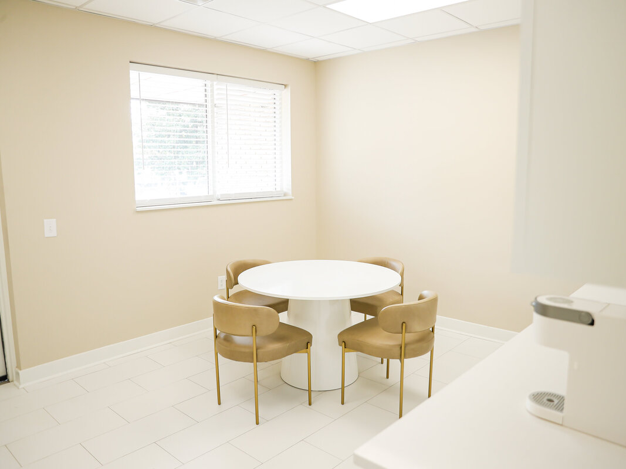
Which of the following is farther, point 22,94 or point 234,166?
point 234,166

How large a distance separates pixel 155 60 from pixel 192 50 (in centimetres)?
39

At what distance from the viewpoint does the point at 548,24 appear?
108 centimetres

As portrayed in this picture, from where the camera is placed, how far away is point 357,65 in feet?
16.5

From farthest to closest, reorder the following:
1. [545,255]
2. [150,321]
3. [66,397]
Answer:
1. [150,321]
2. [66,397]
3. [545,255]

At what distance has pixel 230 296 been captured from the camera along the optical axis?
12.4ft

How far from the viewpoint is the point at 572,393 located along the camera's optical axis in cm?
143

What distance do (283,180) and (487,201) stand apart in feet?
7.53

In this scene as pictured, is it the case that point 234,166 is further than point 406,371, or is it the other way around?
point 234,166

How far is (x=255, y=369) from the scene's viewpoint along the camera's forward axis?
2884 millimetres

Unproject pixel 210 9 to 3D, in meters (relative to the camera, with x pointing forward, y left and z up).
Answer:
(3.46, 0.76, 1.68)

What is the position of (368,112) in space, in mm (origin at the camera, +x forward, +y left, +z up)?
(5010, -594, 1317)

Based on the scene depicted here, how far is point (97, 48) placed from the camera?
3.69 metres

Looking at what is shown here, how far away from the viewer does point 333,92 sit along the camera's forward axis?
5304 millimetres

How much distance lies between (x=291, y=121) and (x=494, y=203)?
2.36 m

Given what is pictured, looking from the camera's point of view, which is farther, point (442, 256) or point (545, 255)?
point (442, 256)

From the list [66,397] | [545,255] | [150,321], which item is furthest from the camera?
[150,321]

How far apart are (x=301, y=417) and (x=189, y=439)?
0.71 metres

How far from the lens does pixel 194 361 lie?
12.9 ft

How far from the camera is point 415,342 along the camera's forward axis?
9.73 feet

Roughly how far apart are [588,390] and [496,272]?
3003 mm

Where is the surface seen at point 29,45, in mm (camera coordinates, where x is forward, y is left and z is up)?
(3333, 2025, 1352)

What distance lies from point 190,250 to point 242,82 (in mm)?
1789
